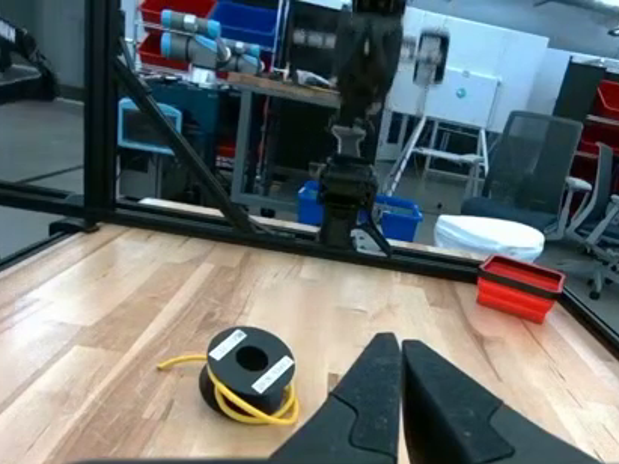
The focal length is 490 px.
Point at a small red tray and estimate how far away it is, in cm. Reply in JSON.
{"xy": [518, 286], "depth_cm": 66.3}
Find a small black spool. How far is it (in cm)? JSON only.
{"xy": [250, 356], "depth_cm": 38.7}
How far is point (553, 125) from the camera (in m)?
2.967
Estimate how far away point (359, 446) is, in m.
0.061
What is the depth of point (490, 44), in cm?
433.2
